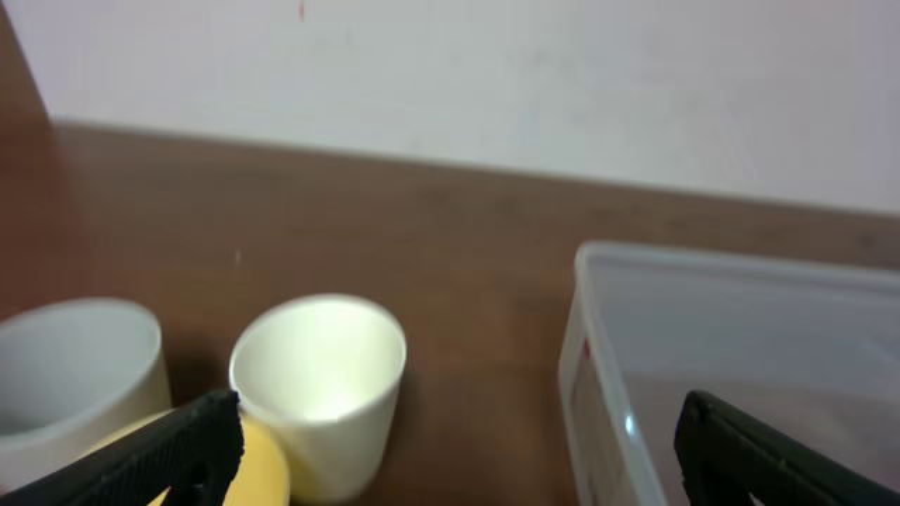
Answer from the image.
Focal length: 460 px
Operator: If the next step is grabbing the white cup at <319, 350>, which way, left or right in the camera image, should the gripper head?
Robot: left
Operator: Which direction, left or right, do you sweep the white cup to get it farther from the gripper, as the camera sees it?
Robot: left
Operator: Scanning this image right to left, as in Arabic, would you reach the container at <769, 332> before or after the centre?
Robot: before
